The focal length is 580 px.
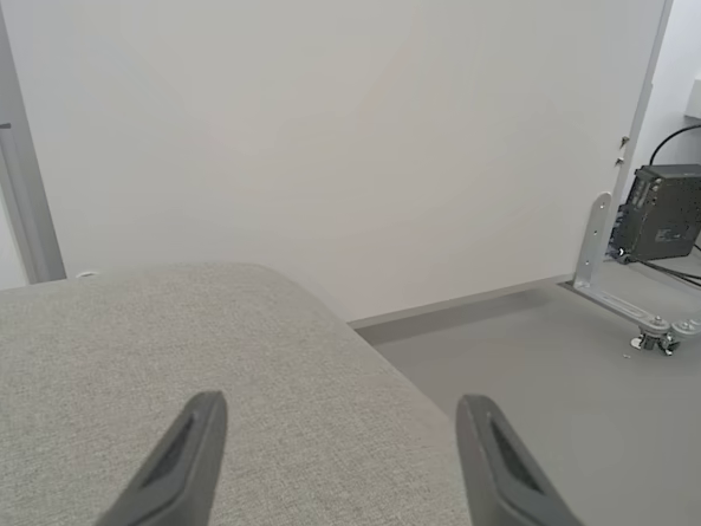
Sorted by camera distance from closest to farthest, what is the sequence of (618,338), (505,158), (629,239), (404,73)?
(404,73), (505,158), (618,338), (629,239)

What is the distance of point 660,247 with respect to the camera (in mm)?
1337

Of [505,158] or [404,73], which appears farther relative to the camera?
[505,158]

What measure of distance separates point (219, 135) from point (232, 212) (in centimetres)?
10.6

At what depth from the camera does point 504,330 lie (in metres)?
1.114

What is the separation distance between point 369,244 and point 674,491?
532 millimetres

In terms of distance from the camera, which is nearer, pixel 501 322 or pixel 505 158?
pixel 505 158

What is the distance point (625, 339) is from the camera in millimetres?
1080

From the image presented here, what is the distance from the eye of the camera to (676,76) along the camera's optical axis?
4.165 feet

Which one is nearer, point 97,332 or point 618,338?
point 97,332

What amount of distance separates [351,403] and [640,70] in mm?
840

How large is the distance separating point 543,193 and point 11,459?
2.912ft

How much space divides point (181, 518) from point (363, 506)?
0.671 ft

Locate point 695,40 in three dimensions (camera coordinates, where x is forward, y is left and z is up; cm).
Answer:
(125.0, -71.8, 46.2)

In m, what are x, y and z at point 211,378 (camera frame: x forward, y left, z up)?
(0.348, 0.085, -0.071)

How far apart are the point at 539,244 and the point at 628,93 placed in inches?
10.77

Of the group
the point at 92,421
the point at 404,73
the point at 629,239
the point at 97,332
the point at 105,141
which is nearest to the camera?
the point at 92,421

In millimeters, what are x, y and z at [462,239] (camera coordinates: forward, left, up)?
(958, -181, 37)

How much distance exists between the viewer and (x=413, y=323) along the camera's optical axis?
114.1 cm

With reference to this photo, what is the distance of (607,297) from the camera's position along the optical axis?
43.89 inches

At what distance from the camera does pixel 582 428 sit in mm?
859

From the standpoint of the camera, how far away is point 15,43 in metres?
0.565

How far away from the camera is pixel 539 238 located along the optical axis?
3.370 feet
